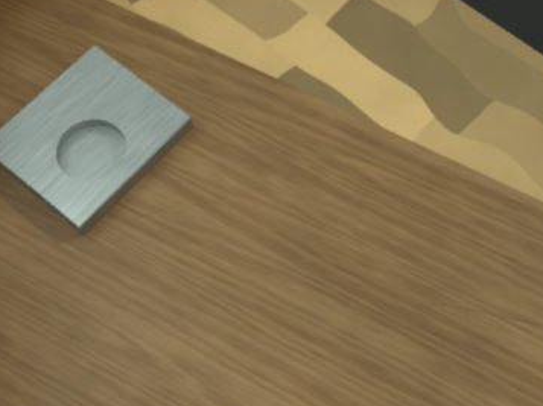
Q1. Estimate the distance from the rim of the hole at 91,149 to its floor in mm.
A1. 5 millimetres

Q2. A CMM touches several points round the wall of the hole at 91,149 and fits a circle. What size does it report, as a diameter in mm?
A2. 26 millimetres

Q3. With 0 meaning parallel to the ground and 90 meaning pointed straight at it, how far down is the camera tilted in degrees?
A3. 67 degrees

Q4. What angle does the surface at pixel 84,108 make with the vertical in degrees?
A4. 90 degrees

